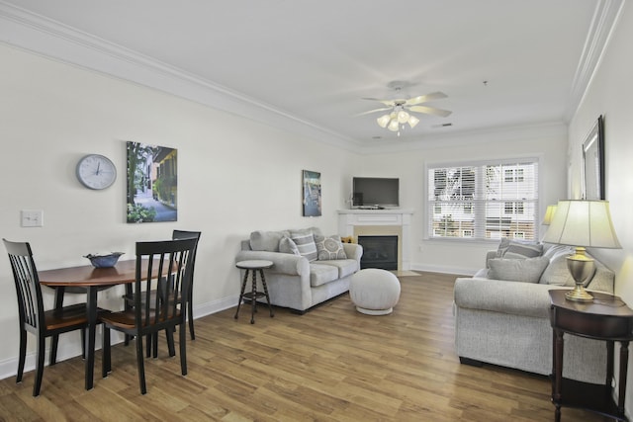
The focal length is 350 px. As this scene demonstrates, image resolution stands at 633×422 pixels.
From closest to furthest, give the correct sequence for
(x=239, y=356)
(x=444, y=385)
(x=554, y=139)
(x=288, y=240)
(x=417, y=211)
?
(x=444, y=385) < (x=239, y=356) < (x=288, y=240) < (x=554, y=139) < (x=417, y=211)

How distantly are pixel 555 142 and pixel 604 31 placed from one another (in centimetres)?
362

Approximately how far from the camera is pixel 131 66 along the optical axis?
11.0 ft

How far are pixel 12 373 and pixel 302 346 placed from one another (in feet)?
7.30

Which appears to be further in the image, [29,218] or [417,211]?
[417,211]

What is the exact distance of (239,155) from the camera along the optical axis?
4609 millimetres

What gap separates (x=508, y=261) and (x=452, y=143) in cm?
433

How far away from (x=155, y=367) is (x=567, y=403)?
111 inches

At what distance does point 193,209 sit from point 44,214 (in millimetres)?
1419

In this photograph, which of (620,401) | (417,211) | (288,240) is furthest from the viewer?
(417,211)

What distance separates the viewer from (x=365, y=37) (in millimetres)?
2955

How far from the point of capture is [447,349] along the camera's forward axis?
10.3 feet

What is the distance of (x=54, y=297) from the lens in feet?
9.36

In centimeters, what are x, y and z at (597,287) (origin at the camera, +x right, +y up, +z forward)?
(193, -52, 241)

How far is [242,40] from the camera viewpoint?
3.03 m

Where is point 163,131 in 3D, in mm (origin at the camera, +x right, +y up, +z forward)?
(-1598, 828, 3688)

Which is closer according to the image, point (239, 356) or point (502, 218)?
point (239, 356)

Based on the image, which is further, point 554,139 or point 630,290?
point 554,139

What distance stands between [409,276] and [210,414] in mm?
4872

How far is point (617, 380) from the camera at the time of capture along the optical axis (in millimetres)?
2264

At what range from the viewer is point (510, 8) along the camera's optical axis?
8.34 ft

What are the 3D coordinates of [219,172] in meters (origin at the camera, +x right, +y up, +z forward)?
(-1.19, 0.47, 4.30)

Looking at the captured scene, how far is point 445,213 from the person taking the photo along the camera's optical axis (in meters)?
6.88
